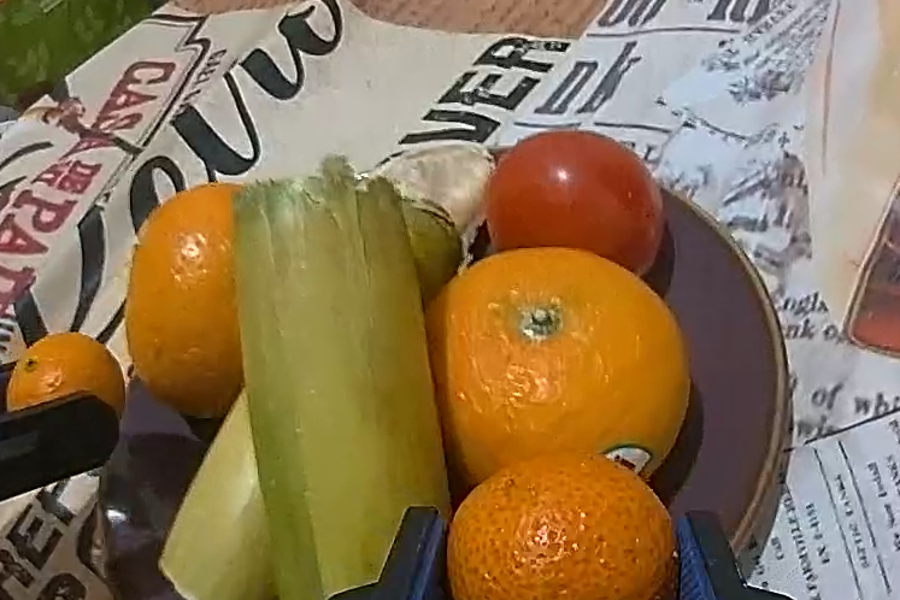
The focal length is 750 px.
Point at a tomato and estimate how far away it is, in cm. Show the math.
Location: (559, 187)
Opposite edges: (490, 181), (663, 212)
Size in pixels = √((663 − 490)² + (212 − 181)²) = 176 px
Actual size ≈ 4.7 cm
Distance = focal length × actual size ÷ size in pixels = 750 × 4.7 ÷ 176 = 20.0 cm
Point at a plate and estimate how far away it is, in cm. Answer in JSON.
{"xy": [727, 465], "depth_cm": 16.2}
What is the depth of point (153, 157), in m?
0.31
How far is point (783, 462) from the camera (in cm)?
17.3
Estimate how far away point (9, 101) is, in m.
1.08
